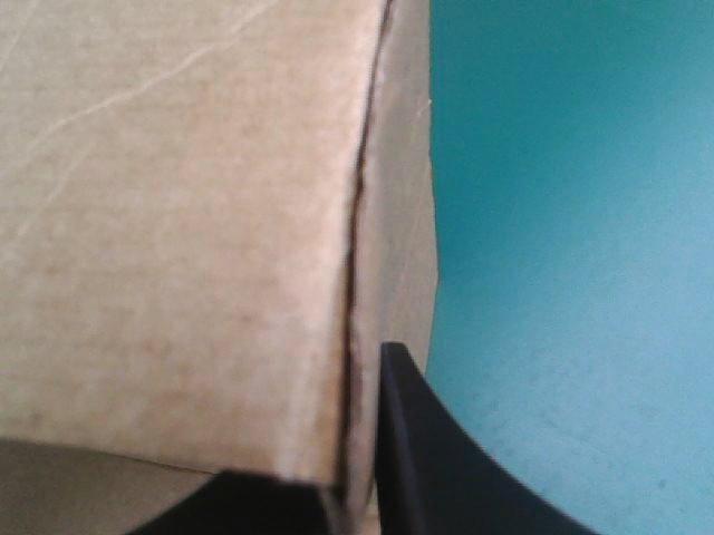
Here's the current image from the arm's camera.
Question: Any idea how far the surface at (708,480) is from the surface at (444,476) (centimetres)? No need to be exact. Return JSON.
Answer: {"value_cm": 16}

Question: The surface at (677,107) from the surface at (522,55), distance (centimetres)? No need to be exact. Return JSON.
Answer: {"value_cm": 7}

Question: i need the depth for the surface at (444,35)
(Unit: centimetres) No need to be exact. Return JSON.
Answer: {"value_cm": 28}

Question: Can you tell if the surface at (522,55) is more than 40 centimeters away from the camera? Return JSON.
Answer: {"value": false}

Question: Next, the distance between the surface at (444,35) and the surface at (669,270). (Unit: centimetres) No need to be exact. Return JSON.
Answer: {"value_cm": 16}

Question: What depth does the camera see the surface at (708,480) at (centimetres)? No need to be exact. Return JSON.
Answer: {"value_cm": 19}

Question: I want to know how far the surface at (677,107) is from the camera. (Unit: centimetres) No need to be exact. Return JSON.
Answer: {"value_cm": 24}

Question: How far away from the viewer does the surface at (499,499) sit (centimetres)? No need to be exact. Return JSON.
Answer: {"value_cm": 7}

